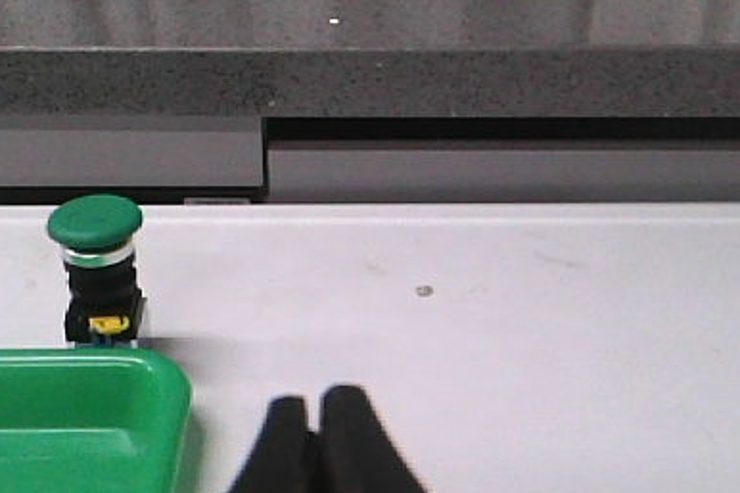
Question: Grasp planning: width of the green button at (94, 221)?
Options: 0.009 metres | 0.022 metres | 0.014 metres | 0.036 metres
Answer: 0.036 metres

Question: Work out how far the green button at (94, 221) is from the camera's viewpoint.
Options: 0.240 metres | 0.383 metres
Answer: 0.383 metres

